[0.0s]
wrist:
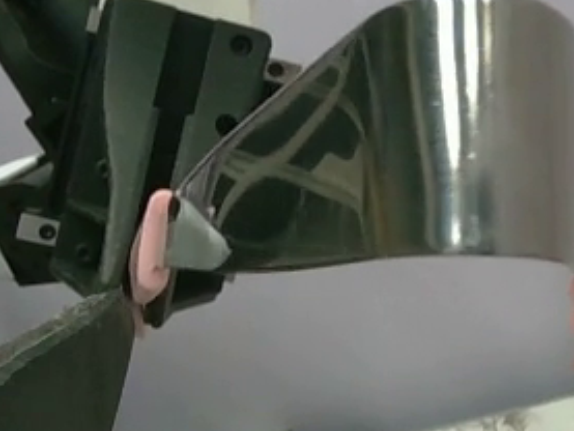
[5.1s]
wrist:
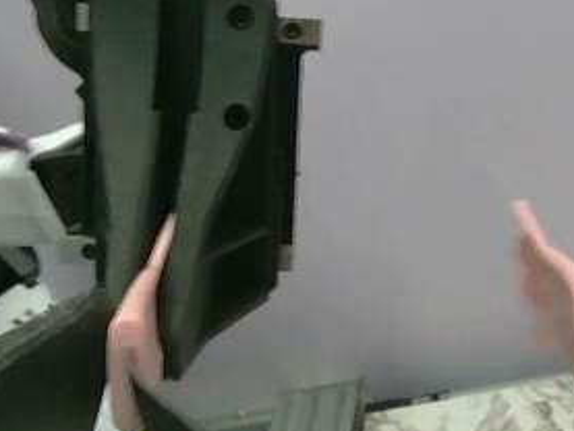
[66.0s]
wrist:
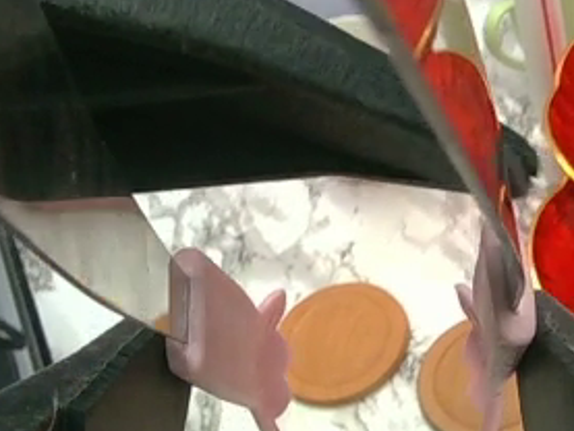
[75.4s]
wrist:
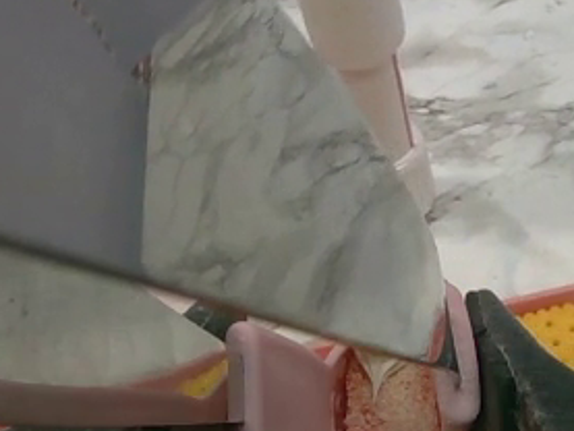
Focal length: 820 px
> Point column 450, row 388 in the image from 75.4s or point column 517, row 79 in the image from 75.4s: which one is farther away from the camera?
Point column 517, row 79 in the image from 75.4s is the farther one.
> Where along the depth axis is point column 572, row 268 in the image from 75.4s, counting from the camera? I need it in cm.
Estimated at 34.1 centimeters.
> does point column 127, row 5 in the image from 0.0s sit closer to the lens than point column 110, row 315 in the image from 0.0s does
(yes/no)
No.
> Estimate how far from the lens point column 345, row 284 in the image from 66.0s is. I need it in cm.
54.8 centimeters, roughly.
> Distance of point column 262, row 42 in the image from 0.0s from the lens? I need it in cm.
The depth is 29.6 centimeters.
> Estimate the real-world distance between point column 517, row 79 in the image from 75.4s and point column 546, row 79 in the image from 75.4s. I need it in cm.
They're about 1.5 centimeters apart.
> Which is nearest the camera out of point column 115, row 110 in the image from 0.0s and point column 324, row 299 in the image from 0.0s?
I'd say point column 115, row 110 in the image from 0.0s.
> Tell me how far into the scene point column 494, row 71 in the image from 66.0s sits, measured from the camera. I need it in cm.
It's about 65.5 centimeters away.
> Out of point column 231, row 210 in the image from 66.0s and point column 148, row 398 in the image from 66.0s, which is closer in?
Pretty sure it's point column 148, row 398 in the image from 66.0s.
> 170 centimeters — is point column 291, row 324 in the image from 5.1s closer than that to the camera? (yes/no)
Yes.
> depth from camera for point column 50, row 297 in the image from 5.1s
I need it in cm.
The camera is 59.4 centimeters from point column 50, row 297 in the image from 5.1s.
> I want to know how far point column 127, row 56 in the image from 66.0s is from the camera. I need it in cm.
I'd estimate 9.9 centimeters.
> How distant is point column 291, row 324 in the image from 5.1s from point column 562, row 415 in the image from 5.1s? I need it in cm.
Around 28.8 centimeters.
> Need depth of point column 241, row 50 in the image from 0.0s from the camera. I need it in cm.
Roughly 29.7 centimeters from the viewpoint.
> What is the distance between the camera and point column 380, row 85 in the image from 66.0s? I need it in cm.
I'd say 9.4 centimeters.
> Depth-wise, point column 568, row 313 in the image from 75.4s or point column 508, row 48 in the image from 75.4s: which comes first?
Point column 568, row 313 in the image from 75.4s sits closer.
